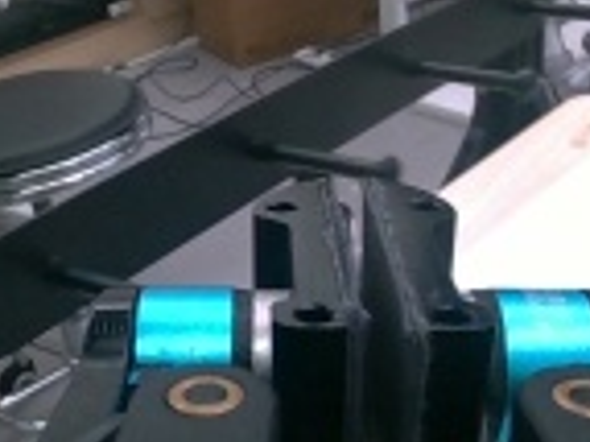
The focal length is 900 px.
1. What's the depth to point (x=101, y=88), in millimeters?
1162 mm.
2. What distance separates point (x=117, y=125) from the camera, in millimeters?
1083 mm.
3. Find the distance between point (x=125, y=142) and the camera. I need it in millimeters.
1085 mm.
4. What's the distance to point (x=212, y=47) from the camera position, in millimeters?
2861 mm.
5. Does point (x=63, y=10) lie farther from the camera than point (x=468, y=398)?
Yes.
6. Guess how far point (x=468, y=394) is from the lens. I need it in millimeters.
81 mm.
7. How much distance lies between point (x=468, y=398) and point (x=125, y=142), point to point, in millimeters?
1034 mm.
